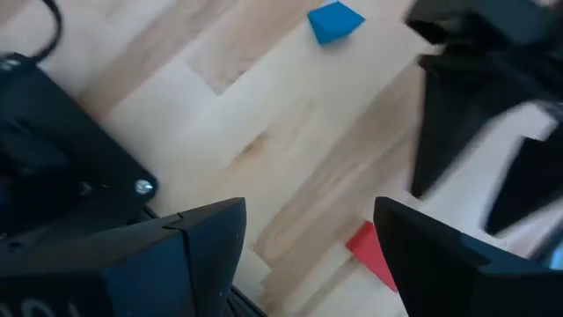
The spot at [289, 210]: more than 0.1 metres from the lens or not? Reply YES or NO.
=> YES
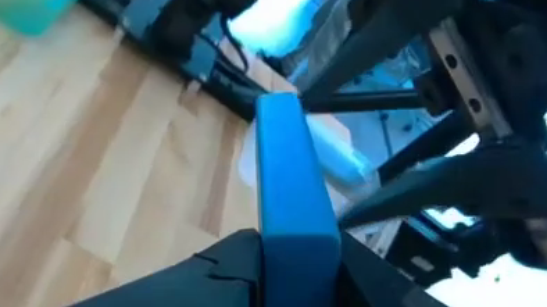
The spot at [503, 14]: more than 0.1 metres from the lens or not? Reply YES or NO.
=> YES
